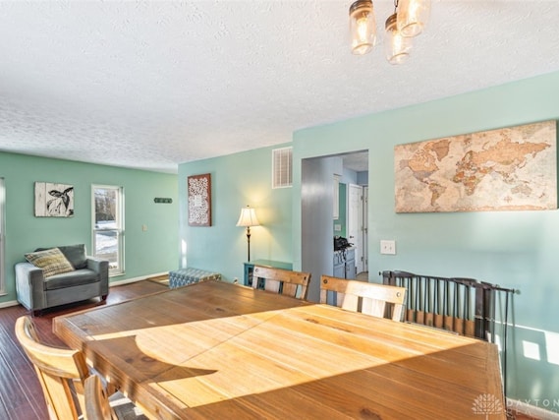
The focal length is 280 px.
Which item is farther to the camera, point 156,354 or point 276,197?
point 276,197

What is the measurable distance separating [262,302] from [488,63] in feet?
6.89

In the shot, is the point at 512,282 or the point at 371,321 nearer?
the point at 371,321

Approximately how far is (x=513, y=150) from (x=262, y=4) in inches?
78.3

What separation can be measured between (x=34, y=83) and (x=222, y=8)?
1.64m

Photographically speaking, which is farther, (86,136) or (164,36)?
(86,136)

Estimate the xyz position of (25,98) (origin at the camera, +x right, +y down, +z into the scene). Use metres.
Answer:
(-2.11, -0.92, 2.18)

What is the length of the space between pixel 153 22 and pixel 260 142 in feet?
8.06

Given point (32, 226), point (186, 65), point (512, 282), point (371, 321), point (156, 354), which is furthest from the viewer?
point (32, 226)

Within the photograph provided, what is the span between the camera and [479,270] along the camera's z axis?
221 centimetres

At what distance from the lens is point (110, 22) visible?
4.41 feet

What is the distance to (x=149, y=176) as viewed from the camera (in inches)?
236

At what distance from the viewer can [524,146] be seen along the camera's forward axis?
2.02m

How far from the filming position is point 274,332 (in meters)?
1.27

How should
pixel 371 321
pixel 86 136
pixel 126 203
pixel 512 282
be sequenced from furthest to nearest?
1. pixel 126 203
2. pixel 86 136
3. pixel 512 282
4. pixel 371 321

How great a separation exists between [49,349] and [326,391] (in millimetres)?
824

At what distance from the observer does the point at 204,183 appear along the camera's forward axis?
15.8 feet

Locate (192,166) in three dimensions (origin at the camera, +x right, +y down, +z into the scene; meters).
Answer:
(-1.65, -0.81, 5.09)

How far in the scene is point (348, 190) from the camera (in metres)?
5.92

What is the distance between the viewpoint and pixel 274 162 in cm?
396

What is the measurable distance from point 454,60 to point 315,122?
1.38m

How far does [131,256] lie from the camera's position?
564cm

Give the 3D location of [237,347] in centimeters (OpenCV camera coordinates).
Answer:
(-18, 57, 112)
